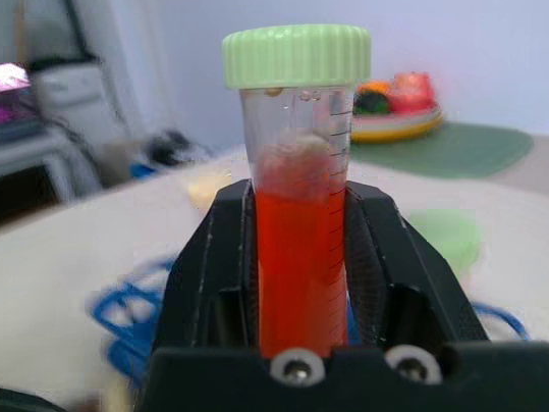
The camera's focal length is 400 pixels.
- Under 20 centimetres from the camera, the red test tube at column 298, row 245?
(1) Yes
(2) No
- (1)
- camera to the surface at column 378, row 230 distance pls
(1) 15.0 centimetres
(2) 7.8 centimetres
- (2)
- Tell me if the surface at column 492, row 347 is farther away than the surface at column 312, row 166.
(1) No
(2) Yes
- (1)
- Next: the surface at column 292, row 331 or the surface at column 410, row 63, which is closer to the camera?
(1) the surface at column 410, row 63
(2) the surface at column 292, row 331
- (2)
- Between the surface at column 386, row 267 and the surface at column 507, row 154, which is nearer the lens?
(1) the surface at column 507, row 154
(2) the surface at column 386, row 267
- (2)
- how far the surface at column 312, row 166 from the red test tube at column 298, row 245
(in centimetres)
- 1.9 centimetres
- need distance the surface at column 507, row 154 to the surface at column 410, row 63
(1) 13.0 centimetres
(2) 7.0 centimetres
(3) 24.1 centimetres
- (3)
